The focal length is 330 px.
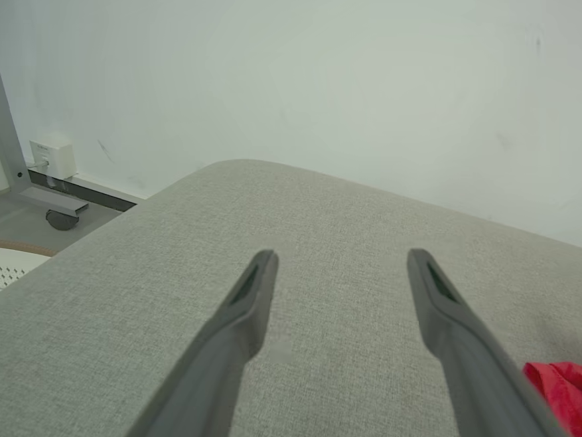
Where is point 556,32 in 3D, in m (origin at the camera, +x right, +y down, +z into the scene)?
(0.414, -0.293, 0.450)

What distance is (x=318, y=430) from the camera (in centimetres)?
18.0

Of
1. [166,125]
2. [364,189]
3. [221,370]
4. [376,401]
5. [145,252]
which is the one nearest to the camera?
[221,370]

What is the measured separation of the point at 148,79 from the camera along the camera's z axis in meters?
0.75

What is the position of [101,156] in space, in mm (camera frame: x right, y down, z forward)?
(-495, -164, 913)

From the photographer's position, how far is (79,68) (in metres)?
0.80

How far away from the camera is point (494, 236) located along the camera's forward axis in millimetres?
359

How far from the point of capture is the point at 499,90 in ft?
1.70

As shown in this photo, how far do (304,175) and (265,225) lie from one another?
15.1 cm

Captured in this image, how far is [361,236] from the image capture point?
0.33 meters

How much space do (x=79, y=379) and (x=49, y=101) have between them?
931mm

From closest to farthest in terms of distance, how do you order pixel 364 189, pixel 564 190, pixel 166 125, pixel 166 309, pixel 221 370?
1. pixel 221 370
2. pixel 166 309
3. pixel 364 189
4. pixel 564 190
5. pixel 166 125

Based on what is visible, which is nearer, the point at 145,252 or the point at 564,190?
the point at 145,252

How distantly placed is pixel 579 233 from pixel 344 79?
55.7cm

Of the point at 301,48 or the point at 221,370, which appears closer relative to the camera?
the point at 221,370

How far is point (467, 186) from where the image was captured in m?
0.61

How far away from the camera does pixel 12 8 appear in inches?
31.23

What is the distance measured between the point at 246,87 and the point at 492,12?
460mm

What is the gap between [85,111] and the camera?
857 millimetres

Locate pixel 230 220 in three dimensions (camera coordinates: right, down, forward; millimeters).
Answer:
(-62, 2, 347)

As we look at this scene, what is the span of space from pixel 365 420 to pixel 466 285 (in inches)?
6.13

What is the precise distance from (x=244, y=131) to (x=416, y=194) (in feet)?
1.29
